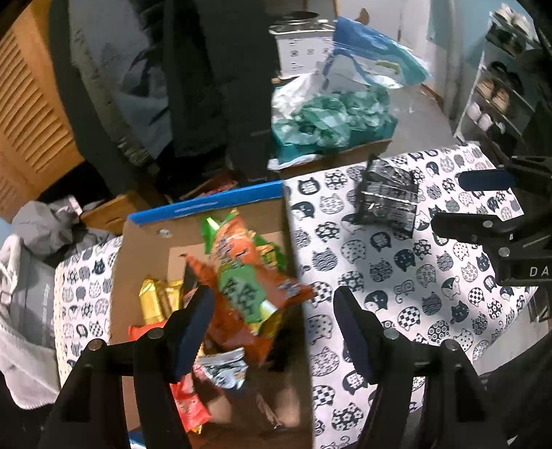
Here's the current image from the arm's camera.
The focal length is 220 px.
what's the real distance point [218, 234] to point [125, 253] 14.2 centimetres.
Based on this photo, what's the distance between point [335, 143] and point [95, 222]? 90.0 centimetres.
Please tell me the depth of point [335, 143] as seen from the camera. 41.8 centimetres.
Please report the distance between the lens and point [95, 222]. 68.8 centimetres.
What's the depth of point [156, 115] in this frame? 43.0 centimetres.
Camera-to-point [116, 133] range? 38.8 centimetres.
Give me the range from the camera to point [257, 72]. 34.2 centimetres.
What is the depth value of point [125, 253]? 24.9 centimetres.
